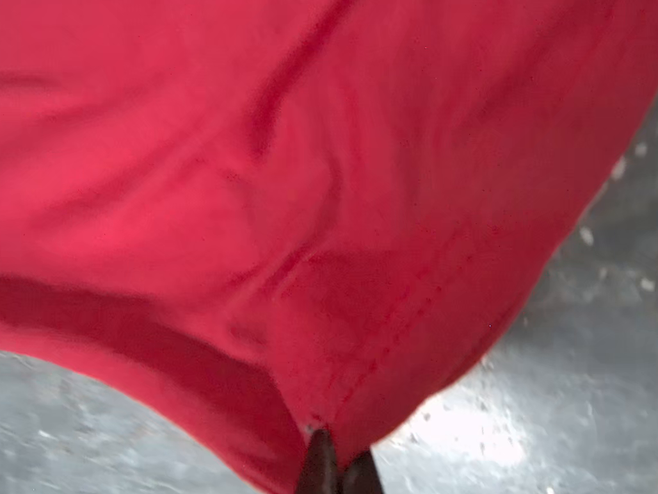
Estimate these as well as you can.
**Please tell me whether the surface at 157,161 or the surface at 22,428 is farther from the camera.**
surface at 22,428

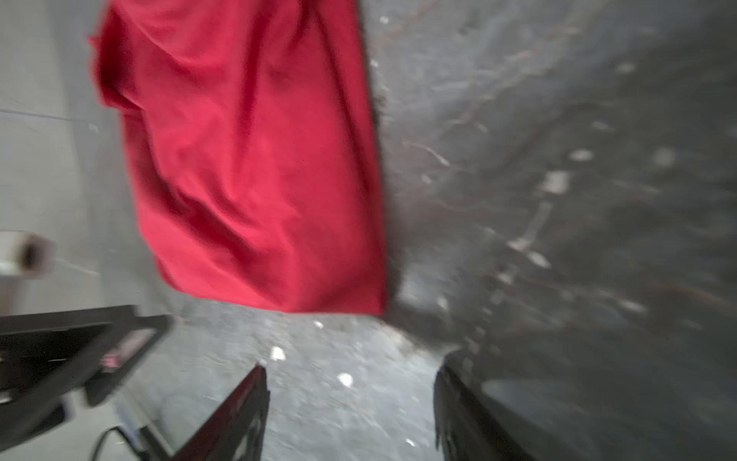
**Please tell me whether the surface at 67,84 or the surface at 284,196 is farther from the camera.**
surface at 67,84

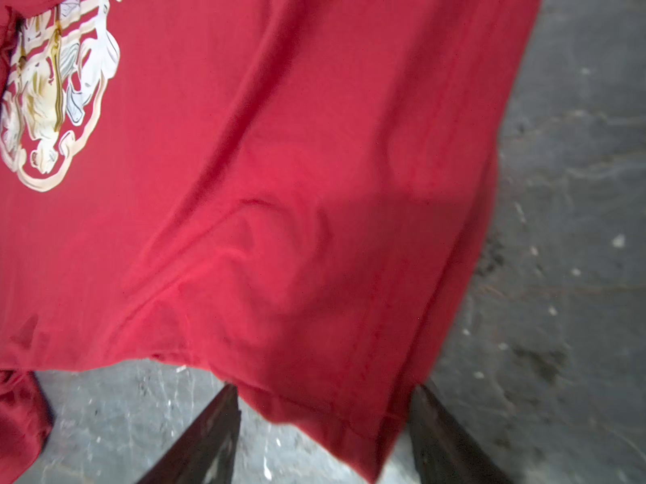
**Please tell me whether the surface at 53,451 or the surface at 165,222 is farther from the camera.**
surface at 53,451

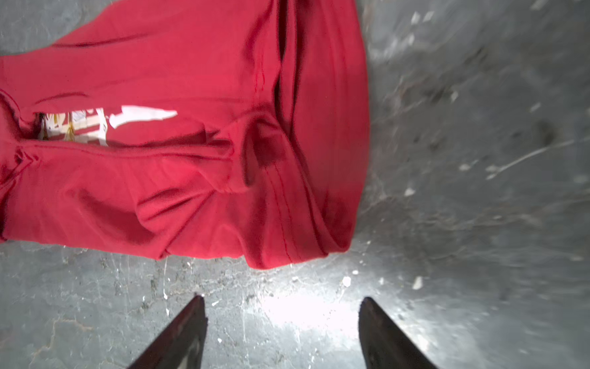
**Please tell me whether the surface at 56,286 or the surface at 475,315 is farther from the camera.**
surface at 56,286

